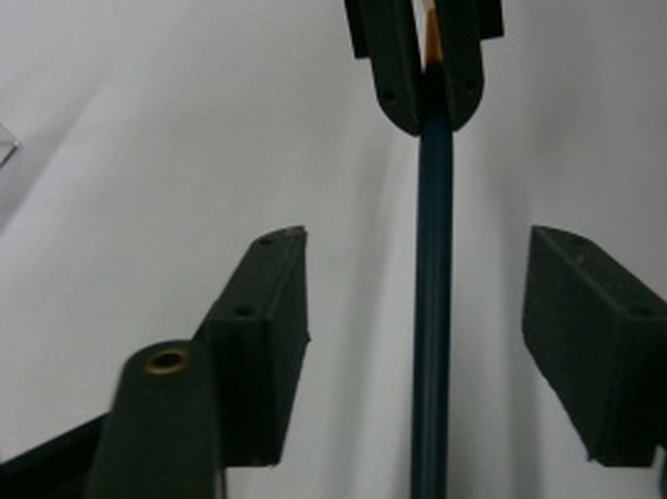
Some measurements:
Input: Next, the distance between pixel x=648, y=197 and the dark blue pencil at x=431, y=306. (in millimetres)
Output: ~96 millimetres
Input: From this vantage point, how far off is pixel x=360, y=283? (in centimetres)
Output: ~17.1 centimetres
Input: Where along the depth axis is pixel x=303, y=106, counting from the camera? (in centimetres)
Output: ~22.8 centimetres
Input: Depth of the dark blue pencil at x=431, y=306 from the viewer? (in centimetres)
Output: ~11.2 centimetres
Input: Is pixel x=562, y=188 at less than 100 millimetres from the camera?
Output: no
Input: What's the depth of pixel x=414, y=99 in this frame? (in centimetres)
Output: ~12.3 centimetres
